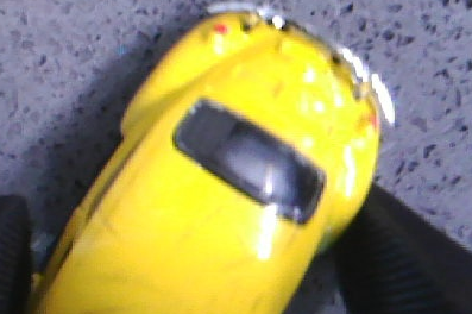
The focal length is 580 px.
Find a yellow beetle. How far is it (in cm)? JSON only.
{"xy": [241, 165], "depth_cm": 9.5}
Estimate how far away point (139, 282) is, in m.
0.09
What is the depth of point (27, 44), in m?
0.14
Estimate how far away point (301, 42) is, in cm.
10.7
